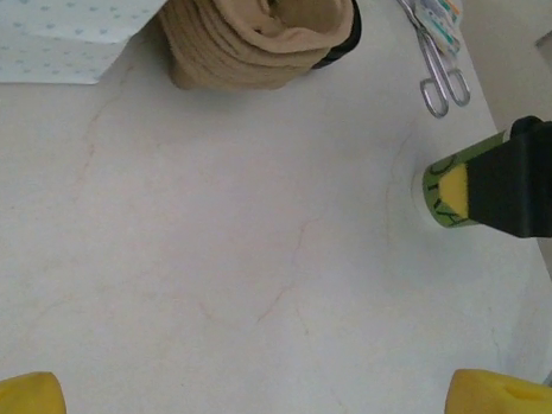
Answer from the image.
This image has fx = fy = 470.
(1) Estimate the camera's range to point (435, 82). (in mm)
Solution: 556 mm
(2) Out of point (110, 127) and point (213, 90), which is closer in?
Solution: point (110, 127)
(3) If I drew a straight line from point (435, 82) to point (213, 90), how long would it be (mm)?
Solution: 326 mm
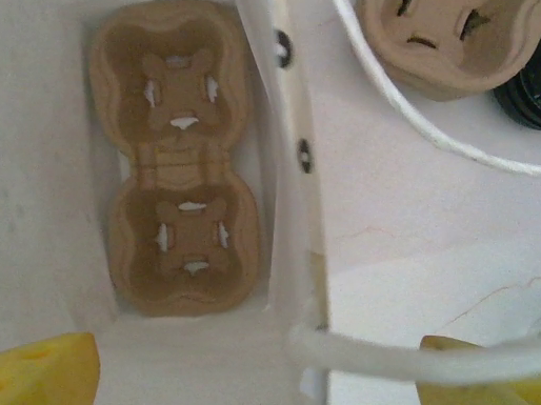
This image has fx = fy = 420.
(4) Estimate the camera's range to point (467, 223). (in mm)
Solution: 337 mm
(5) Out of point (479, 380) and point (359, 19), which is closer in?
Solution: point (479, 380)
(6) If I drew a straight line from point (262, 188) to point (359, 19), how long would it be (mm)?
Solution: 135 mm
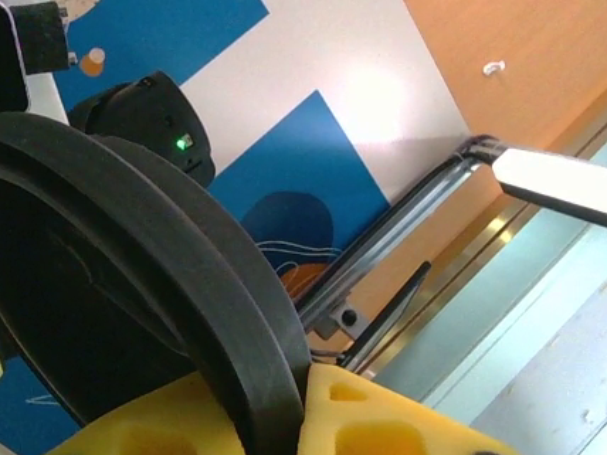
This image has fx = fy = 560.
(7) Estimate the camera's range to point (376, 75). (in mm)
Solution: 821 mm
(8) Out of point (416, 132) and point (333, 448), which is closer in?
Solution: point (333, 448)
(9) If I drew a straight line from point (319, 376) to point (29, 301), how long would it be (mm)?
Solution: 70 mm
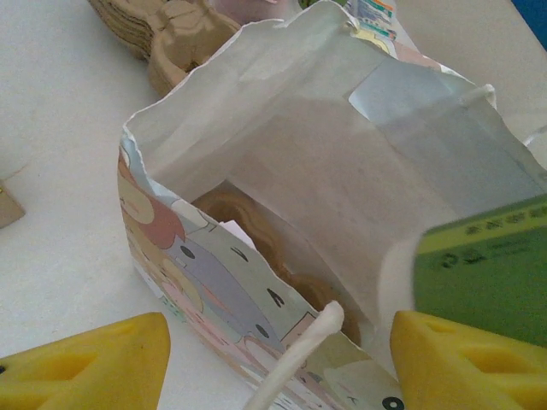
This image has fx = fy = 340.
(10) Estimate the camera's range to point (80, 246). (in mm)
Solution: 300 mm
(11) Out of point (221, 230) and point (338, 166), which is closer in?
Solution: point (221, 230)
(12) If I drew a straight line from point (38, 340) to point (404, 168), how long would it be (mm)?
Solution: 304 mm
